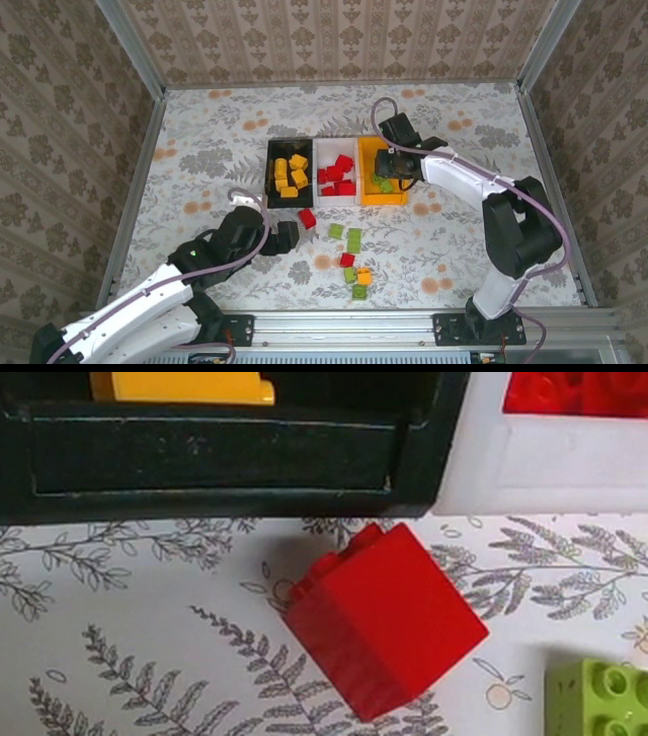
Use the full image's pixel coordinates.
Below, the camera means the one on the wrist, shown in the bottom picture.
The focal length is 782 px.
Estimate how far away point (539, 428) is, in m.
0.212
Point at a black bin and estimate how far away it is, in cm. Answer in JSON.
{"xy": [196, 456], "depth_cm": 18.5}
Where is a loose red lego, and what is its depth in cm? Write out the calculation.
Position in the image: (387, 616)
Endpoints: (330, 554), (432, 684)
Size in the image = sqrt((432 - 330)^2 + (684 - 554)^2) = 165 px
Physical size: about 4.3 cm
Distance from the camera = focal length * physical size / size in the image = 782 * 4.3 / 165 = 20.4 cm
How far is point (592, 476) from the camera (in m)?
0.226
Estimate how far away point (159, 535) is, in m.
0.218
